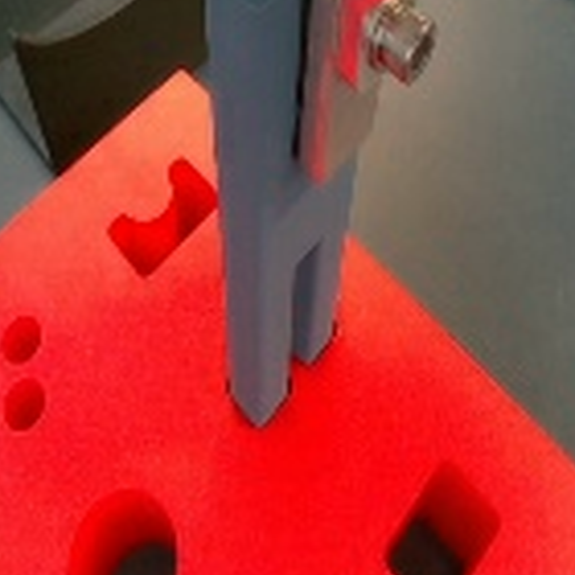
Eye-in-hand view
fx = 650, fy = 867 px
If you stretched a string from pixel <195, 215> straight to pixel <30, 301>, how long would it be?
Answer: approx. 7.3 centimetres
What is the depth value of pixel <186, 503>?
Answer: approx. 21.0 centimetres
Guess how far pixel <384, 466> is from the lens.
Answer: approx. 21.6 centimetres
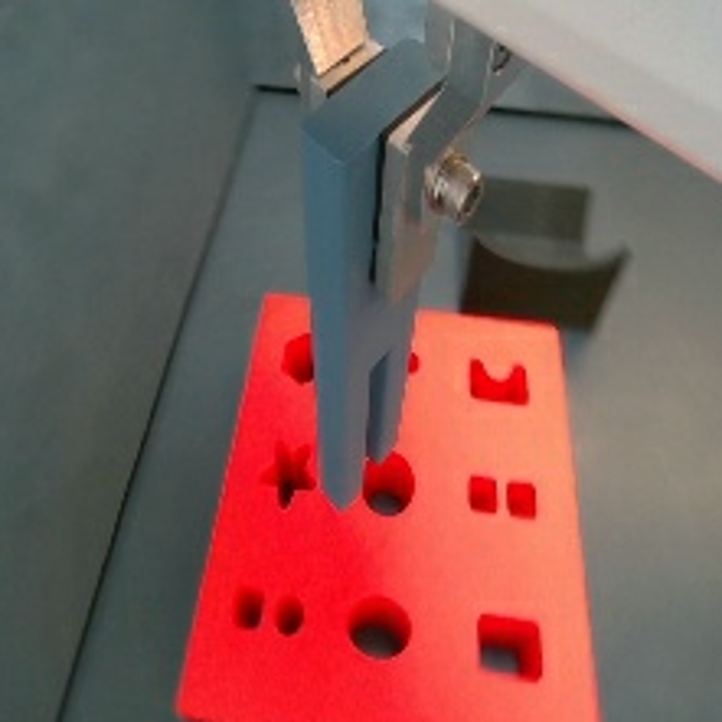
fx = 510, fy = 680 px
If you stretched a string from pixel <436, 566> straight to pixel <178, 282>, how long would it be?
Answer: approx. 29.1 centimetres
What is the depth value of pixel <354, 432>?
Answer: approx. 18.8 centimetres
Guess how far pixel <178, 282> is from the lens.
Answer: approx. 45.2 centimetres
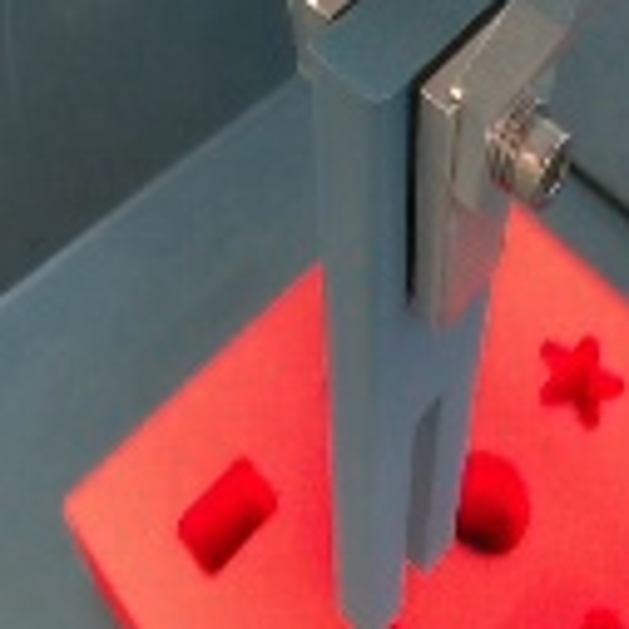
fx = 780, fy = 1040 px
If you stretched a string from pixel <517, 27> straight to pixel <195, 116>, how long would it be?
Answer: approx. 37.3 centimetres
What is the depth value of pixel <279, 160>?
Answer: approx. 46.9 centimetres
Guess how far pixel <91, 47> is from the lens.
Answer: approx. 41.7 centimetres
